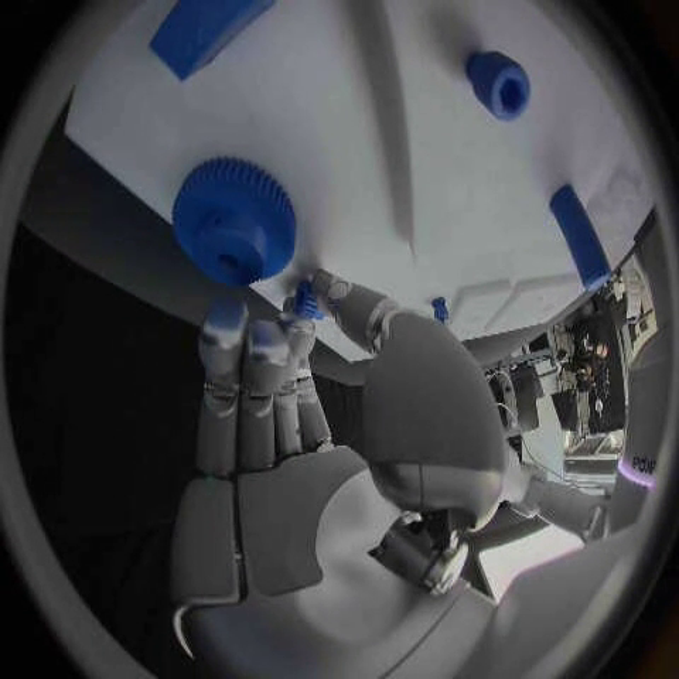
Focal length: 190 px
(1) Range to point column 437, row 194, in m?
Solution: That's 0.061 metres.
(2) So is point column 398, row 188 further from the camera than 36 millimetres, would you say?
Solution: Yes.
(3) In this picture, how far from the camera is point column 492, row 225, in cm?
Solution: That's 7.0 centimetres.
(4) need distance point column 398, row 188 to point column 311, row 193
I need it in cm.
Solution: 3.9 centimetres
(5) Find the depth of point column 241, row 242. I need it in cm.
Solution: It's roughly 6.9 centimetres from the lens.
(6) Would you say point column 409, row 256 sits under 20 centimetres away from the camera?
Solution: Yes.
